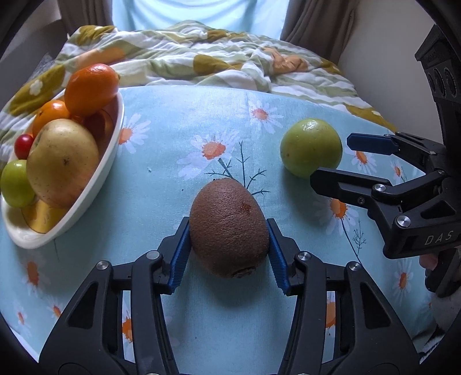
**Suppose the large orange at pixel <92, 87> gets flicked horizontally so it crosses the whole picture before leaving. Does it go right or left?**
right

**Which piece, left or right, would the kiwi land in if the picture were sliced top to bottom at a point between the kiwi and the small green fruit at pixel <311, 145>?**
left

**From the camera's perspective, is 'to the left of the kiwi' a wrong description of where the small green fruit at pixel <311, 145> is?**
yes

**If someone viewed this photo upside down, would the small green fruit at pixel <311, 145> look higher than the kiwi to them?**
no

